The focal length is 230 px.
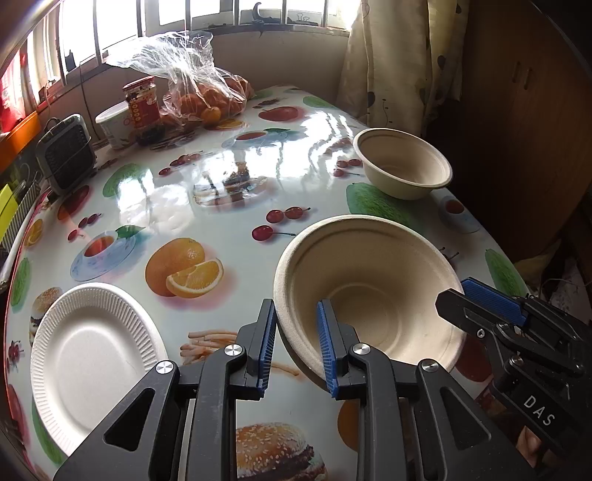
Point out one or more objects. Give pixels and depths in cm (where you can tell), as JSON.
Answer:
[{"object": "white cup", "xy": [113, 125]}, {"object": "fruit-print table", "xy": [222, 178], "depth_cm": 27.2}, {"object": "red-lidded jar", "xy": [142, 104], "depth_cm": 27.8}, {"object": "beige pulp bowl", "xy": [370, 289], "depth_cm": 17.2}, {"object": "white paper plate", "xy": [92, 355]}, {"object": "curtain", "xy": [388, 55]}]

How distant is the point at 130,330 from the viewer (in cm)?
13.8

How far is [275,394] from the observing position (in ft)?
0.446

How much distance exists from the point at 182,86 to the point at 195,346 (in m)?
0.455

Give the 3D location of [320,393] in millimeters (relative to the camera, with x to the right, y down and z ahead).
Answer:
(19, 102, 137)

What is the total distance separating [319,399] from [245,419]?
5.4 cm

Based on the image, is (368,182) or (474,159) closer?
(368,182)

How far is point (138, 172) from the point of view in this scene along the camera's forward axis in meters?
0.284

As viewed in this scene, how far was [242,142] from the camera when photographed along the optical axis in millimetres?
332

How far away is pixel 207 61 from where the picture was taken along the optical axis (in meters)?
0.346

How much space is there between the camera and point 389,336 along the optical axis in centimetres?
15.2

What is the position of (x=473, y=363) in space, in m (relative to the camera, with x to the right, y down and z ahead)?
(0.164, 0.105, 0.142)

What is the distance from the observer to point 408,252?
0.161 m

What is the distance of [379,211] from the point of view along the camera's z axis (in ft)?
0.813

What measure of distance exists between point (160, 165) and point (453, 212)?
0.431m

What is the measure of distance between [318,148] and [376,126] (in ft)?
0.944

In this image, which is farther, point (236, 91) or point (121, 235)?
point (236, 91)

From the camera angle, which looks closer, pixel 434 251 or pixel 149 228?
pixel 434 251
